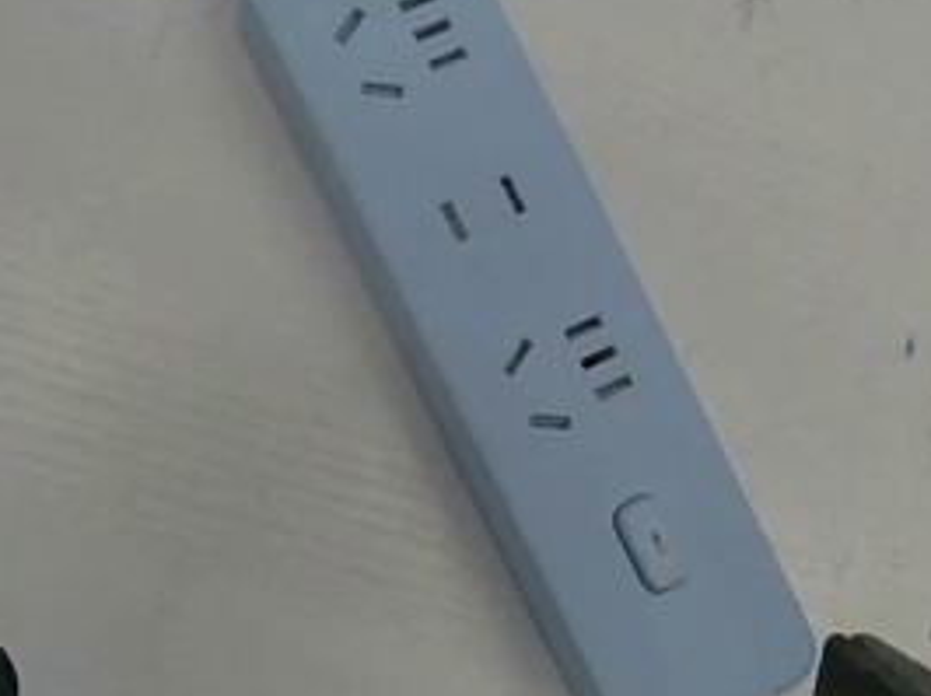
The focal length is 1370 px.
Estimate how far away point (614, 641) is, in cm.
25.4
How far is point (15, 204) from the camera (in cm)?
26.6
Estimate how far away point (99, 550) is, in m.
0.262
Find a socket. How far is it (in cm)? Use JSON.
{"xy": [390, 57], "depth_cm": 25.6}
